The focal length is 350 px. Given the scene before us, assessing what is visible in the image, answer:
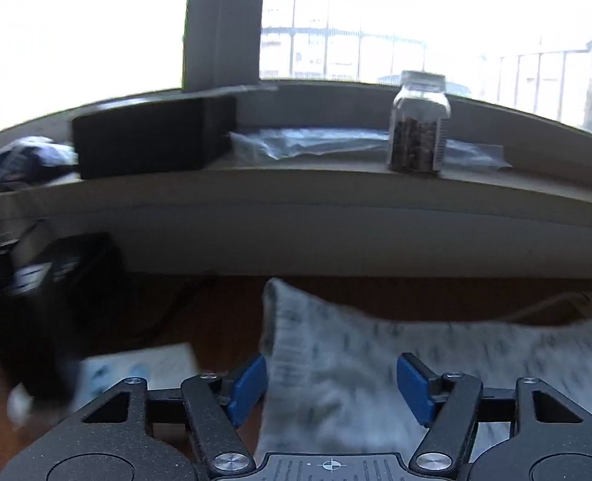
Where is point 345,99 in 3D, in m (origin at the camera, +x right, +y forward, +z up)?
(0.049, 0.341, 0.150)

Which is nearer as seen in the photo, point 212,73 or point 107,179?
point 107,179

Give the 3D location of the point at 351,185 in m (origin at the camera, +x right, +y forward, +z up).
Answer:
(0.042, 0.258, 0.042)

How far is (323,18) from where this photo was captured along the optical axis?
38.0cm

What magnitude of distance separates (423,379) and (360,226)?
0.748 feet

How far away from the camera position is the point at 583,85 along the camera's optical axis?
355 millimetres

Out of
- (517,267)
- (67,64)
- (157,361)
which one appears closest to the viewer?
(157,361)

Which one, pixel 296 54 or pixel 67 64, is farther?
pixel 67 64

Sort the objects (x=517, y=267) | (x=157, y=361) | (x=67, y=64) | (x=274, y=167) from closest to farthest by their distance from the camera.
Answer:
(x=157, y=361) < (x=274, y=167) < (x=517, y=267) < (x=67, y=64)

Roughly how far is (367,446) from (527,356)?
0.463 feet

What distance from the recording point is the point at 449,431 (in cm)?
6.3

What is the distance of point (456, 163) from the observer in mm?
306

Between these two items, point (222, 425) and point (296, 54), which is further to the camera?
point (296, 54)

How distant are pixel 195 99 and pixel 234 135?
55 mm

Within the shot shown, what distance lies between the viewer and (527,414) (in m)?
0.061

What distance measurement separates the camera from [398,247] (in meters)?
0.327

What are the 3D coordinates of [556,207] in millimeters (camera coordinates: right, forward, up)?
(248, 264, 39)

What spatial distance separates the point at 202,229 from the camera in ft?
1.015

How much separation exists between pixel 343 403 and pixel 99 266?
224 millimetres

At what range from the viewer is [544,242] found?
12.66 inches

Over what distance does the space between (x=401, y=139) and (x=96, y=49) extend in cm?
53.8

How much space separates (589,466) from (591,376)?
8.62 inches

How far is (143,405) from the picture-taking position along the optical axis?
0.249ft
